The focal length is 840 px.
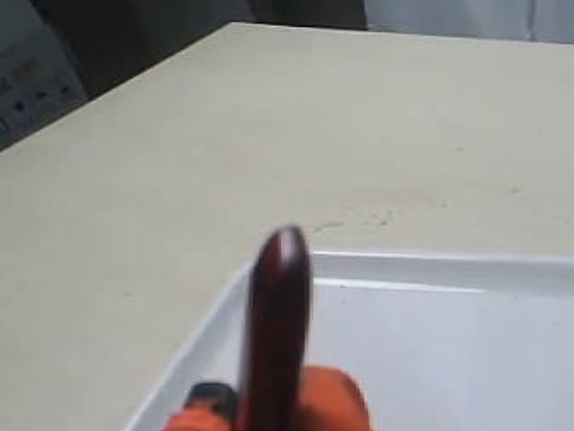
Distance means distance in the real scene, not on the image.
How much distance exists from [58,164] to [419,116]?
11.45 inches

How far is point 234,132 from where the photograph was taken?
62.7 cm

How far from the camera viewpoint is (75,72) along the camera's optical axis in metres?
1.50

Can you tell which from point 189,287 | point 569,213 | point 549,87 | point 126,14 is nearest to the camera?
point 569,213

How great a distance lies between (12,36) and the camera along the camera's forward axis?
139.5 cm

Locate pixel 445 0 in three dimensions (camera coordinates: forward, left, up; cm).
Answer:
(81.0, -15.1, 20.5)

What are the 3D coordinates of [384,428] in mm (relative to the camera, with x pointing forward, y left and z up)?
(338, -39, -85)

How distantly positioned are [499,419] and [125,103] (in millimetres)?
511

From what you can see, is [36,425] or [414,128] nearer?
[36,425]

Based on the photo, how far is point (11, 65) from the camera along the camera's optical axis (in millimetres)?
1398

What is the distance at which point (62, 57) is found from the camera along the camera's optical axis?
146.4cm

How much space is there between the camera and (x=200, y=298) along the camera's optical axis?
450 millimetres

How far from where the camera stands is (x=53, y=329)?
0.46 m

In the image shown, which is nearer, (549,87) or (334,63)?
(549,87)

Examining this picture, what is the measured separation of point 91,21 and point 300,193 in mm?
1280

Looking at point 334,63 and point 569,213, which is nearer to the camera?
point 569,213

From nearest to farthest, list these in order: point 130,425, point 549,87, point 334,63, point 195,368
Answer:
point 130,425, point 195,368, point 549,87, point 334,63

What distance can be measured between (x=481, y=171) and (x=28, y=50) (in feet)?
3.65

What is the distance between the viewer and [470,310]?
1.259ft

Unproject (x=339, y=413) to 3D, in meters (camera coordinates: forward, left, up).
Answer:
(0.105, -0.007, -0.025)

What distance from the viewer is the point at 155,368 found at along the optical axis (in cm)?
40.9

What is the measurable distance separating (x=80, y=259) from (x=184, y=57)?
342 millimetres

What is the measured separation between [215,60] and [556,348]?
1.650 feet
